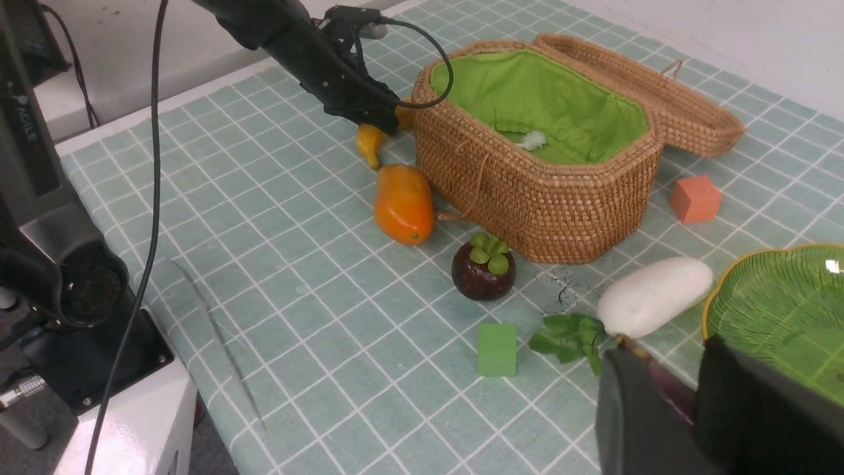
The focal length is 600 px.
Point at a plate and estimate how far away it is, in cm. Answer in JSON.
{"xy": [775, 304], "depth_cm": 58.0}
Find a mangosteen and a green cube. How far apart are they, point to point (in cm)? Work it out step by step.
Mangosteen: pixel (482, 262), depth ≈ 57.3 cm
Green cube: pixel (496, 334), depth ≈ 53.9 cm
Difference in the image plane ≈ 6.4 cm
Depth difference = 57.3 − 53.9 = 3.4 cm
Straight-line distance = √(difference in the image plane² + depth difference²) = √(6.4² + 3.4²) = 7.2 cm
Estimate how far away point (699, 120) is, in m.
0.713
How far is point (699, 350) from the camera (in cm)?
55.7
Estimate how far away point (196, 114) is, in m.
0.883
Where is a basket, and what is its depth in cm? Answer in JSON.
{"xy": [699, 126], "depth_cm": 65.5}
